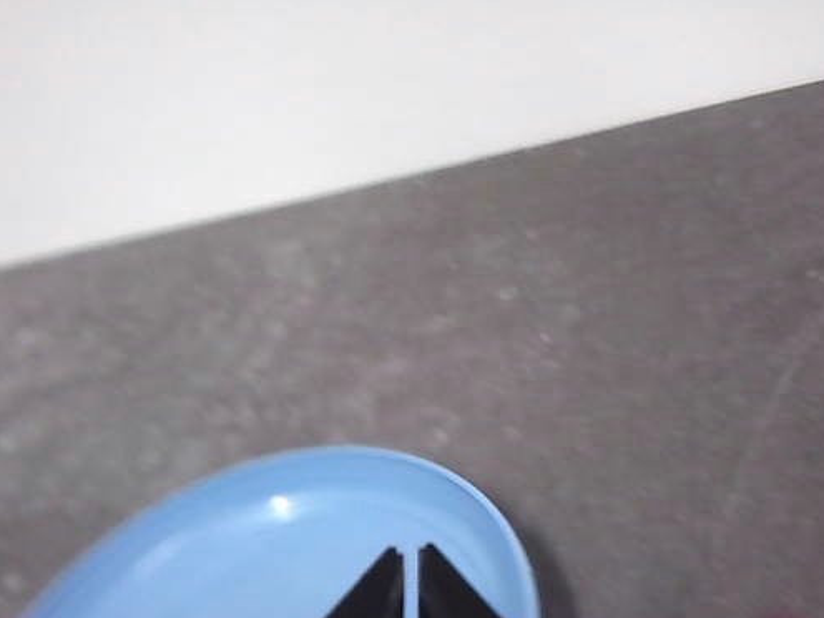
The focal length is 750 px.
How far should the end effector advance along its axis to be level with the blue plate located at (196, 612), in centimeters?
14.8 centimeters
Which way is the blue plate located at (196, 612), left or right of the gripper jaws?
left
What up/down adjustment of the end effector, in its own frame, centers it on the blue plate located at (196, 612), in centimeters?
down by 12.2 centimeters
